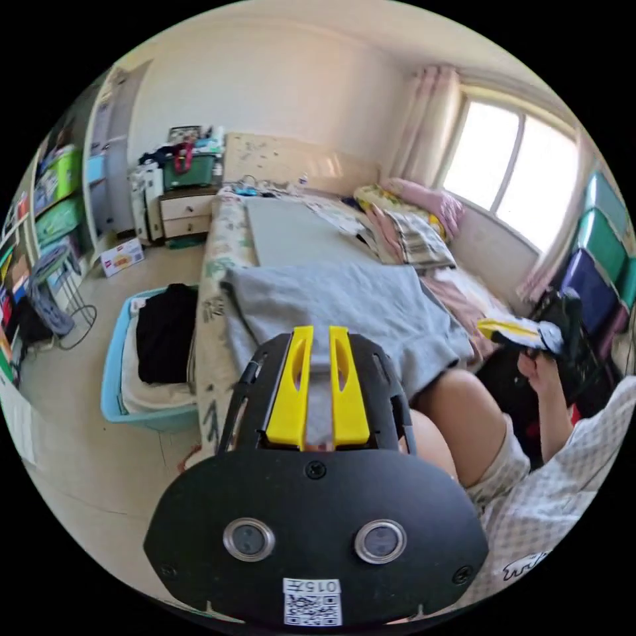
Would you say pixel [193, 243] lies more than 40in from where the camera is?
yes
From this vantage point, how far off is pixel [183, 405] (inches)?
The depth of pixel [183, 405] is 14.8in.
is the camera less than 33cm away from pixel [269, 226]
no
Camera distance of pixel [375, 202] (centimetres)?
Along the camera's viewing axis, pixel [375, 202] is 153.1cm out.
